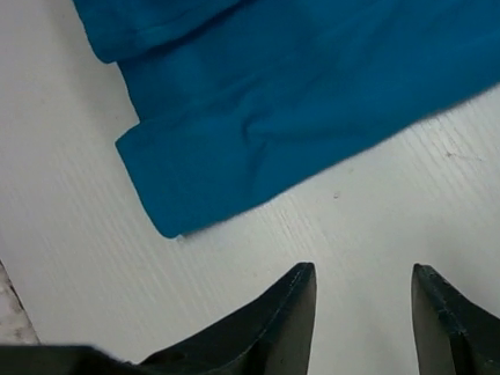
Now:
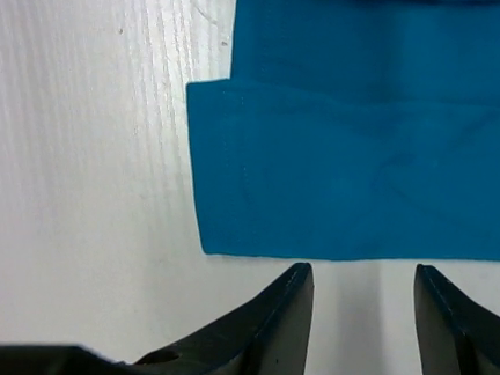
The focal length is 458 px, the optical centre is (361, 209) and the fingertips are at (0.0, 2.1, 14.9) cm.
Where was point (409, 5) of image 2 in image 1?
[221, 20]
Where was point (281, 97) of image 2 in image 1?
[169, 117]
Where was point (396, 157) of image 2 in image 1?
[254, 115]
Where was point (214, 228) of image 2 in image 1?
[167, 220]
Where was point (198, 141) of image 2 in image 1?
[134, 170]
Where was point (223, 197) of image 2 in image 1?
[162, 197]
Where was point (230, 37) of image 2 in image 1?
[132, 103]
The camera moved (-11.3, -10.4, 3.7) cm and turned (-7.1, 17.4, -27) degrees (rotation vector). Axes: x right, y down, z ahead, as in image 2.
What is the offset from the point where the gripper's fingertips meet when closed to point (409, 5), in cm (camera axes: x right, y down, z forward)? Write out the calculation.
Same point in image 1: (221, 20)
Lens distortion: small
Corrected for the turn = (221, 20) rotated by (7.1, -17.4, 27) degrees = (181, -167)
Shift in x = 181 - 409 = -228 px
Pixels from centre = 181 - 361 = -180 px
Depth = (focal length · move right - pixels from centre · move ahead) / shift = (458 · (-11.3) - (-180) · 3.7) / (-228) = (-5175.4 - (-666)) / (-228) = -4509.4 / (-228) = 19.8 cm
Right of the camera = (x - centre x) · depth / focal length = (409 - 361) · 19.8 / 458 = 2.1 cm
Down from the camera = (y - centre y) · depth / focal length = (5 - 209) · 19.8 / 458 = -8.8 cm
From the fingertips = (right, down, depth) - fingertips = (2.1, -8.8, 19.8) - (0.0, 2.1, 14.9) = (2.1, -10.9, 4.9) cm
Between the fingers? no
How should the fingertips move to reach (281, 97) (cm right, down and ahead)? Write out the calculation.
Same point in image 1: (169, 117)
Lens distortion: small
Corrected for the turn = (169, 117) rotated by (7.1, -17.4, 27) degrees = (65, -100)
Shift in x = 65 - 281 = -216 px
Pixels from centre = 65 - 361 = -296 px
Depth = (focal length · move right - pixels from centre · move ahead) / shift = (458 · (-11.3) - (-296) · 3.7) / (-216) = (-5175.4 - (-1095.2)) / (-216) = -4080.2 / (-216) = 18.9 cm
Right of the camera = (x - centre x) · depth / focal length = (281 - 361) · 18.9 / 458 = -3.3 cm
Down from the camera = (y - centre y) · depth / focal length = (97 - 209) · 18.9 / 458 = -4.6 cm
From the fingertips = (right, down, depth) - fingertips = (-3.3, -4.6, 18.9) - (0.0, 2.1, 14.9) = (-3.3, -6.7, 4.0) cm
Between the fingers? no
